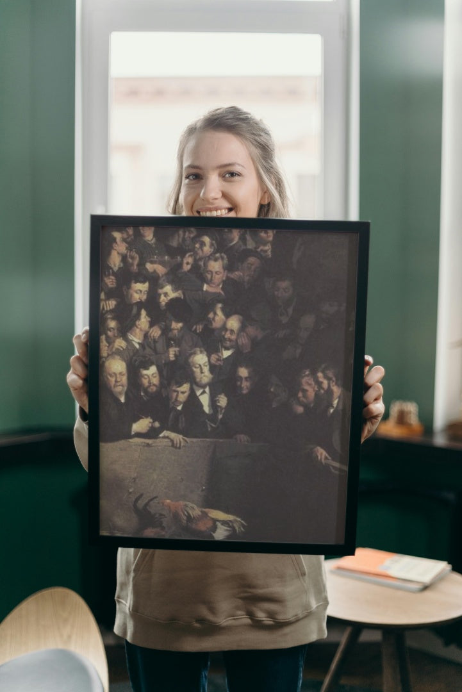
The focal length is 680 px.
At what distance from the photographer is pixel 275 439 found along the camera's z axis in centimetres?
93

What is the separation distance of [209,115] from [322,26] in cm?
162

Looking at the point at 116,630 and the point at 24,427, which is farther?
the point at 24,427

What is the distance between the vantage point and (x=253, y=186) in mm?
1148

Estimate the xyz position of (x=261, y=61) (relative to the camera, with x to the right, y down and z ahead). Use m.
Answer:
(0.12, -1.08, 2.57)

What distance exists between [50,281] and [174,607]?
172 cm

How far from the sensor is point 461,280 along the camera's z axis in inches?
103

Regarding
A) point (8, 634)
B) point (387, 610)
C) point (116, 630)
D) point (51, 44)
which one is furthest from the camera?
point (51, 44)

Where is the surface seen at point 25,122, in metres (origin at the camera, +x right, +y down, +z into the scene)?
(-0.75, -0.82, 2.47)

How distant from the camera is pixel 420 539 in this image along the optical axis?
251 centimetres

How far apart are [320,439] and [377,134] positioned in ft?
6.26

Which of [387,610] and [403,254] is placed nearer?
[387,610]

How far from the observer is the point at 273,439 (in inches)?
36.7

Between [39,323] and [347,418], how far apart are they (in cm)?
184

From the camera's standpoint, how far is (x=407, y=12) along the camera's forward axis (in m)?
2.51

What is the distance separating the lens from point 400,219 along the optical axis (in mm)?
2600

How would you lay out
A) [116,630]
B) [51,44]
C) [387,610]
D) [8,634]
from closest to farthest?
1. [8,634]
2. [116,630]
3. [387,610]
4. [51,44]

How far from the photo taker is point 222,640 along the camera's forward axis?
103 centimetres

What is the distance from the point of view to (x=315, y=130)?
2.62 m

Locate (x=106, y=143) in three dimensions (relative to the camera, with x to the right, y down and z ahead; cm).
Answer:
(-47, -77, 257)

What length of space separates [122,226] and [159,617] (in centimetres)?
59

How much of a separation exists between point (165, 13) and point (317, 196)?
880mm

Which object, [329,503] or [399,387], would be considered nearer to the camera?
[329,503]
